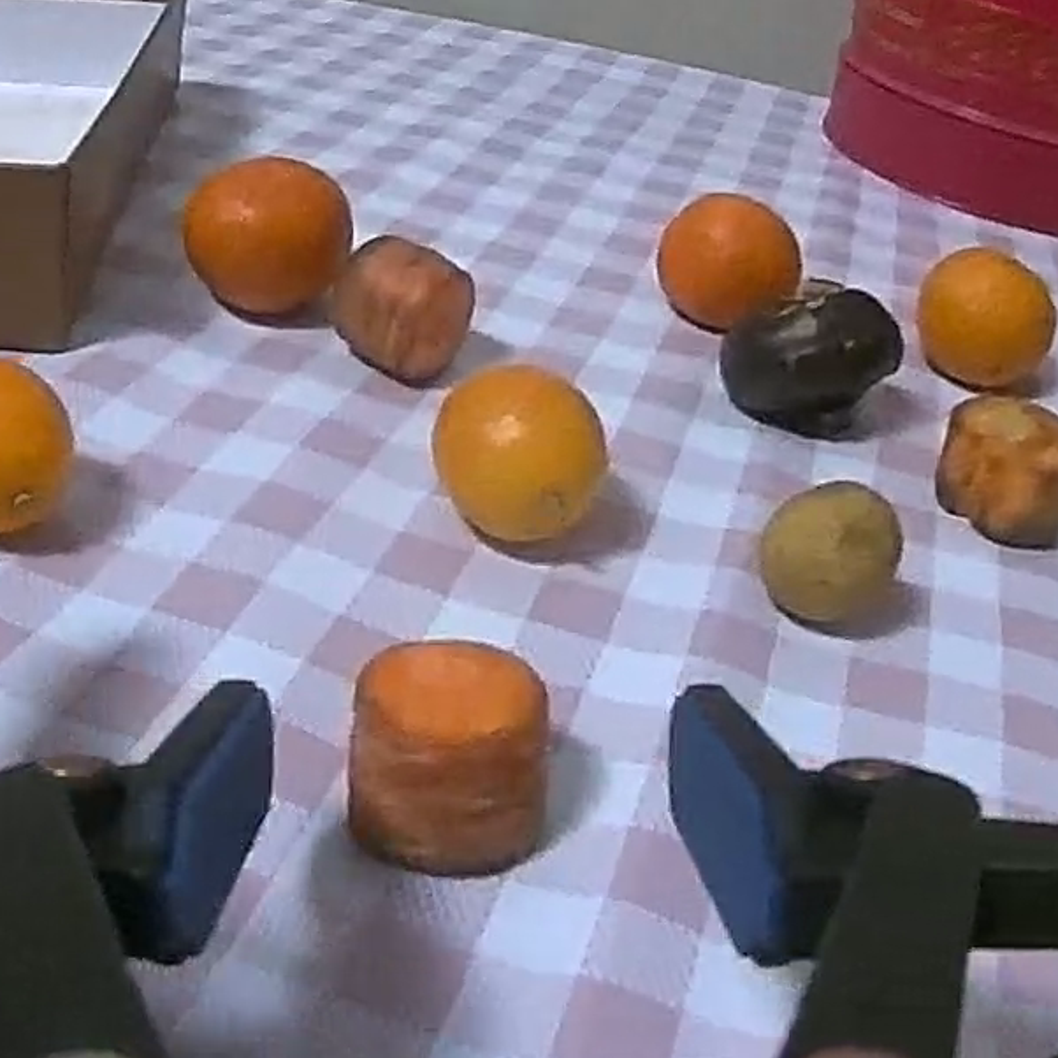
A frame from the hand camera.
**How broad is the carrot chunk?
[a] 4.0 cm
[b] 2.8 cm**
b

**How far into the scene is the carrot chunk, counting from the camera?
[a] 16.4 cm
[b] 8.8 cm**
a

